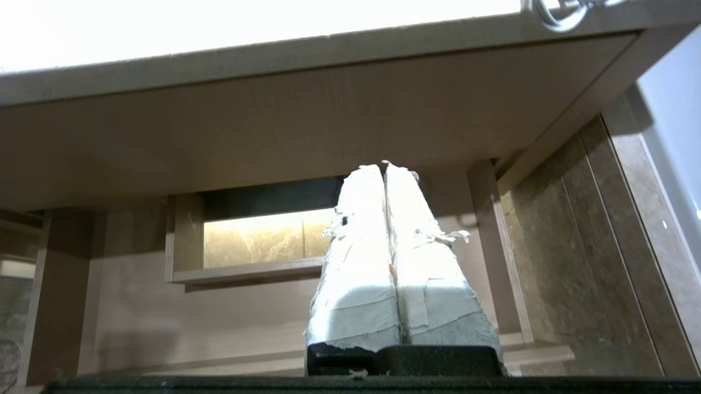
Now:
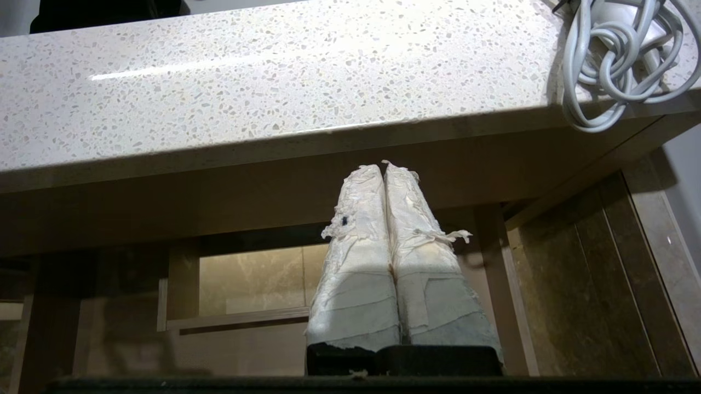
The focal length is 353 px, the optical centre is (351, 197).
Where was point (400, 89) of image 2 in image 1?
[390, 0]
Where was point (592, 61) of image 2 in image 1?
out of view
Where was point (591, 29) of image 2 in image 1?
out of view
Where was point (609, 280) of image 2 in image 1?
[592, 224]
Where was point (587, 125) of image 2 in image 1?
[555, 24]
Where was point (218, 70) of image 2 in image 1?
out of view
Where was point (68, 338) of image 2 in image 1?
[79, 295]
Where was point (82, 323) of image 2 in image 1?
[92, 283]
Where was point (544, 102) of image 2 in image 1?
[517, 8]
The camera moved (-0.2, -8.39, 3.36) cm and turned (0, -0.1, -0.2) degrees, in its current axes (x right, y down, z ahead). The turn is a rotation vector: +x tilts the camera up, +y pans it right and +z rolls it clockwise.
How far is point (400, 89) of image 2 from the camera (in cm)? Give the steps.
Same point in image 1: (390, 0)
Lens distortion: small
With the camera's turn undone = (390, 0) rotated by (0, 0.1, 0.2) degrees = (391, 0)
Disparity in y = 0 - 89 = -89 px
Pixels from centre = 0 - 197 = -197 px
Depth = (focal length * move down - pixels from centre * move ahead) / disparity = (353 * (-8.39) - (-197) * 3.36) / (-89) = (-2961.67 - (-661.92)) / (-89) = -2299.75 / (-89) = 25.8 cm
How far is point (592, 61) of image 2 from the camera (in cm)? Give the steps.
Same point in image 1: out of view, so can't triangulate
Depth by eye ~ 23.7 cm
